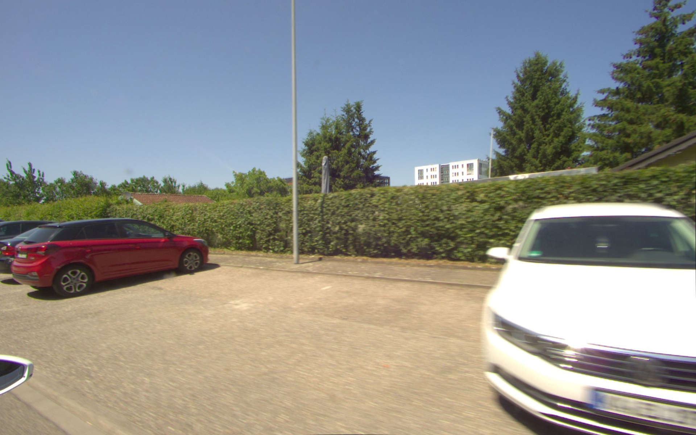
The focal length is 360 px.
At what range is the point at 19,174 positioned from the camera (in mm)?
32395

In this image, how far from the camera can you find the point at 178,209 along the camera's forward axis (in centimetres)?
1436

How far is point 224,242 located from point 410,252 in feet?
27.1

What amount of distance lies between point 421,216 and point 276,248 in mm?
5147

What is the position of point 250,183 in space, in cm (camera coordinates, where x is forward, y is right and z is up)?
(4661, -1282, 514)

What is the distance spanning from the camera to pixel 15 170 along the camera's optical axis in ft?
107

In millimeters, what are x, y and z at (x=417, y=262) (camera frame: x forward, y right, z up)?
(8986, 1731, -932)

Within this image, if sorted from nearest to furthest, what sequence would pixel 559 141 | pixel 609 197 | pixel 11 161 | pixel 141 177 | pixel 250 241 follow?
pixel 609 197
pixel 250 241
pixel 559 141
pixel 11 161
pixel 141 177

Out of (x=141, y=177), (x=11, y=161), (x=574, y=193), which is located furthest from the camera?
(x=141, y=177)

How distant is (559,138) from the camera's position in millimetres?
24471

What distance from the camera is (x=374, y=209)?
945 centimetres

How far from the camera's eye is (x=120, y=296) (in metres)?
6.82

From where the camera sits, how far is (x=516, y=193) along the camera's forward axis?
7.69 meters

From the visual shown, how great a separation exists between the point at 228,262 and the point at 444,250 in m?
6.11

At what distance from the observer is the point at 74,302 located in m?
6.49

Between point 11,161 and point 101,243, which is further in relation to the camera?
point 11,161

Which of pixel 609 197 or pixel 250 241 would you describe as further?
pixel 250 241

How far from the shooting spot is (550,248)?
424cm

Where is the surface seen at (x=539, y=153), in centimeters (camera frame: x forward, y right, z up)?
(2446, 1311, 467)

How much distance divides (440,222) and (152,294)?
638 cm

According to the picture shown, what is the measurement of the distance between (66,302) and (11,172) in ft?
120

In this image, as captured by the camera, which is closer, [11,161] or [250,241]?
[250,241]

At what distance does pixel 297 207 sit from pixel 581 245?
673cm
